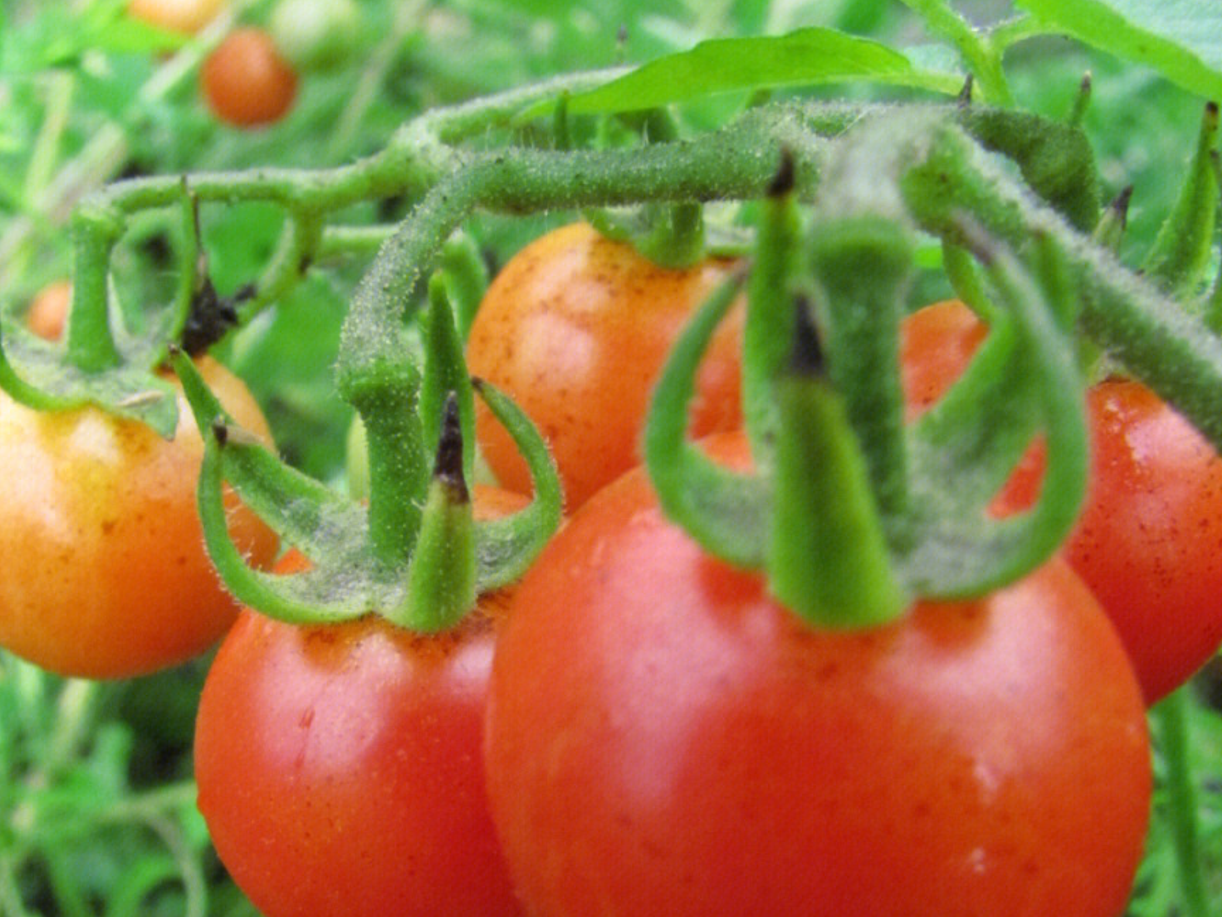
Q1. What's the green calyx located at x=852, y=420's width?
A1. Somewhere near 1.8 cm.

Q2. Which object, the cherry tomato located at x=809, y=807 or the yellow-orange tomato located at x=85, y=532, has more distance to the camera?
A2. The more distant is the yellow-orange tomato.

